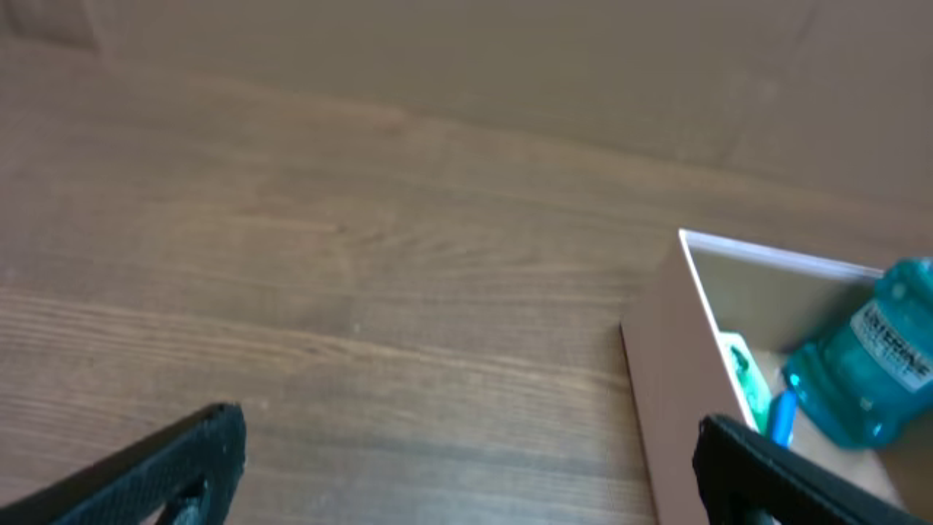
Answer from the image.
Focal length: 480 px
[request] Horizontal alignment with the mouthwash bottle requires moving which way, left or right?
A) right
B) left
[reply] A
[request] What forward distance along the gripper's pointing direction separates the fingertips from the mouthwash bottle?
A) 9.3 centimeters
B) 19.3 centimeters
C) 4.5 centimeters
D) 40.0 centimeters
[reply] B
